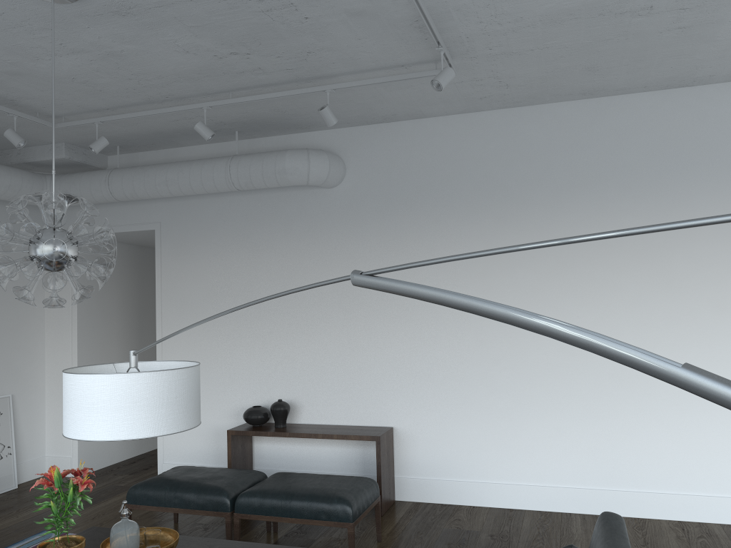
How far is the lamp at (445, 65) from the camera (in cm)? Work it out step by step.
Opposite edges: (444, 47), (434, 90)
Actual size ≈ 25.4 cm
Size in the image = √((444 − 434)² + (90 − 47)²) = 44 px
Focal length ≈ 630 px
Depth = focal length × actual size ÷ size in the image = 630 × 25.4 ÷ 44 = 363.7 cm
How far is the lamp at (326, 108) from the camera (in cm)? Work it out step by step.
Opposite edges: (325, 91), (336, 123)
Actual size ≈ 23.6 cm
Size in the image = √((336 − 325)² + (123 − 91)²) = 34 px
Depth = focal length × actual size ÷ size in the image = 630 × 23.6 ÷ 34 = 437.3 cm
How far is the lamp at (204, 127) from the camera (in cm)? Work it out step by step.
Opposite edges: (203, 108), (213, 136)
Actual size ≈ 22.4 cm
Size in the image = √((213 − 203)² + (136 − 108)²) = 30 px
Depth = focal length × actual size ÷ size in the image = 630 × 22.4 ÷ 30 = 470.4 cm
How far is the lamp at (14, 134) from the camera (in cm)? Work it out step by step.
Opposite edges: (14, 116), (24, 145)
Actual size ≈ 22.7 cm
Size in the image = √((24 − 14)² + (145 − 116)²) = 31 px
Depth = focal length × actual size ÷ size in the image = 630 × 22.7 ÷ 31 = 461.3 cm
